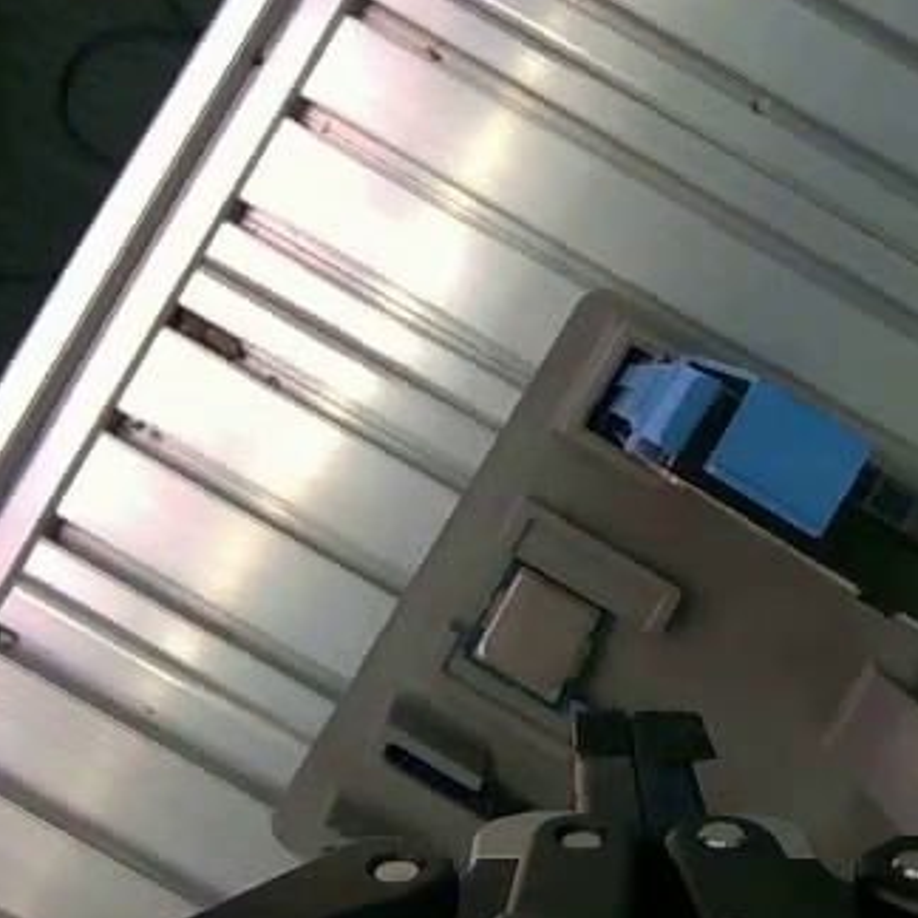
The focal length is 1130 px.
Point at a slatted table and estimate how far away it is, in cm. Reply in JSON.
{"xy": [882, 4], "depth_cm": 37.9}
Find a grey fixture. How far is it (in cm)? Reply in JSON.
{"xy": [769, 630], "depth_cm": 36.4}
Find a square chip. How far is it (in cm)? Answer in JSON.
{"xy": [542, 630], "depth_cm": 35.4}
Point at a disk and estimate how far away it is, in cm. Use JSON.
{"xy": [780, 457], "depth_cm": 21.4}
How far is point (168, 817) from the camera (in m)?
0.366
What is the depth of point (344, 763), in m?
0.358
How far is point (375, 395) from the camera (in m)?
0.372
